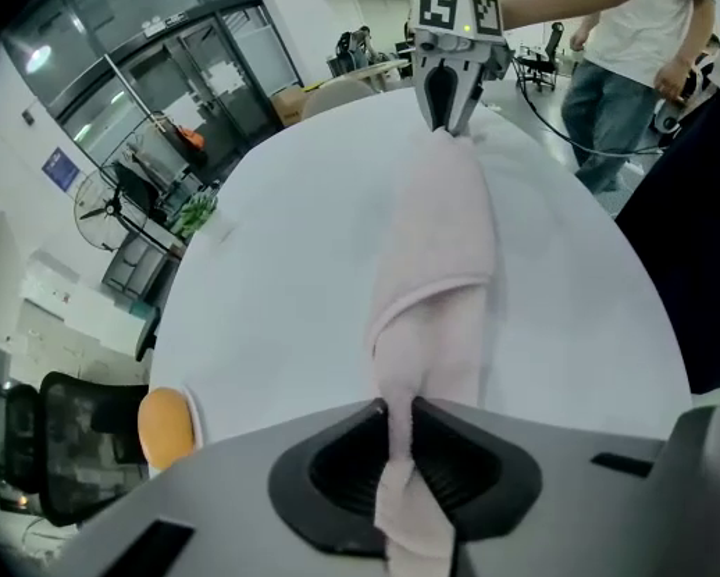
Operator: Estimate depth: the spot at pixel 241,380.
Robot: Estimated at 19.7 centimeters.
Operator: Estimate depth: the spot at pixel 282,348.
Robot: Estimated at 19.5 centimeters.
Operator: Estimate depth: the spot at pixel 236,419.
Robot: Estimated at 17.8 centimeters.
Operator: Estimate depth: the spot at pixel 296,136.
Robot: Estimated at 49.3 centimeters.
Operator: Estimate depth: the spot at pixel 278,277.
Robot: Estimated at 24.3 centimeters.
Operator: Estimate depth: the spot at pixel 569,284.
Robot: Estimated at 12.4 centimeters.
